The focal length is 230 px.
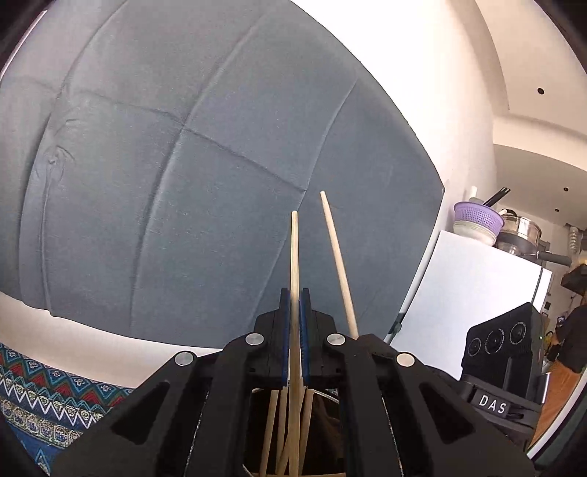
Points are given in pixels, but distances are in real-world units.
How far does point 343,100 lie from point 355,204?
0.202 metres

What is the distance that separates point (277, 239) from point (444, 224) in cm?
77.5

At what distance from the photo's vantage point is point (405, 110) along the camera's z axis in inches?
17.61

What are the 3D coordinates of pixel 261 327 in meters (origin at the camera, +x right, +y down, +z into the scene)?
(-0.013, 0.036, 0.088)

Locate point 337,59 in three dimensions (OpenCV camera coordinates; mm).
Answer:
(81, -322, 308)

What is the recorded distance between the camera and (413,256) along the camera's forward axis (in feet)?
2.167

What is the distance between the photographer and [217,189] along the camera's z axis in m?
0.274

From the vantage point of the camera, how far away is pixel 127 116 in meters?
0.181

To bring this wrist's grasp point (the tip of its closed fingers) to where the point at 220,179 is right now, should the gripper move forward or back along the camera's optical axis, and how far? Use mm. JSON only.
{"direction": "forward", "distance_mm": 143}

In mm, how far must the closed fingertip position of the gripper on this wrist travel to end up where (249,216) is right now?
202

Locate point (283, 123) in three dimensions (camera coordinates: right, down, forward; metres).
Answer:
(-0.013, -0.167, 0.298)

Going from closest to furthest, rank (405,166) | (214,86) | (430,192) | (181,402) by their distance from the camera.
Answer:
(181,402)
(214,86)
(405,166)
(430,192)

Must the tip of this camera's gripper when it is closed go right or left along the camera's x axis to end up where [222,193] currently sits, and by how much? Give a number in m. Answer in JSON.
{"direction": "left", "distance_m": 0.090}

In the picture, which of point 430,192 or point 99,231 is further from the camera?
point 430,192

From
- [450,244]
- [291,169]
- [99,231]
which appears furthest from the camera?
[450,244]

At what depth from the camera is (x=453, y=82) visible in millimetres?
580

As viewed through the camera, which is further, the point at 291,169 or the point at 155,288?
the point at 291,169

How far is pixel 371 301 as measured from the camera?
575mm

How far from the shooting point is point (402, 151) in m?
0.478

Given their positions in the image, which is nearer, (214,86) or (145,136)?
(145,136)

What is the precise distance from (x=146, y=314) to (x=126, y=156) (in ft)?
0.704

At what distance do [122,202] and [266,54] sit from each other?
0.281 m

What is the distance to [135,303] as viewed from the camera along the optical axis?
9.84 inches

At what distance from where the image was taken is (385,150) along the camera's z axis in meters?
0.439

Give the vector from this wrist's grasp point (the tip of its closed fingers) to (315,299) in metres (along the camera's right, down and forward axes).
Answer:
(0.046, 0.085, 0.307)

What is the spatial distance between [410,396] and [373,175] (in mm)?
450

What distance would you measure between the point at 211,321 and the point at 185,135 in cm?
27.3
